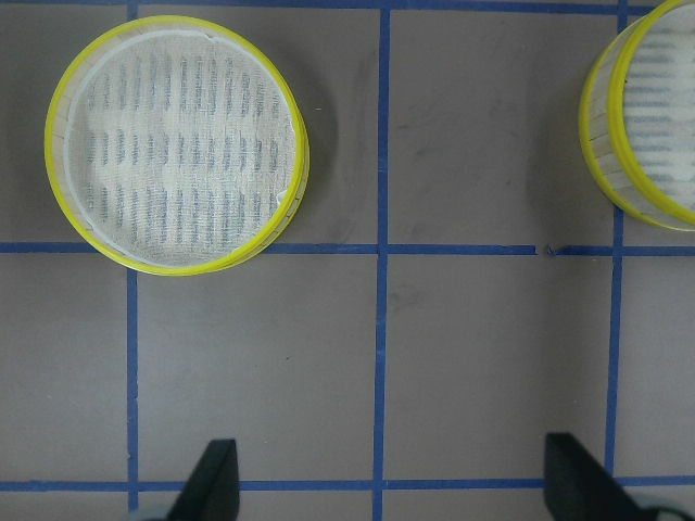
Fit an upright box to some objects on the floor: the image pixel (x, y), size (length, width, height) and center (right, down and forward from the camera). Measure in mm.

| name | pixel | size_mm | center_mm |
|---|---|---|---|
| round yellow-rimmed white basket | [174, 144] | [210, 206, 70] | [-142, -98, 446] |

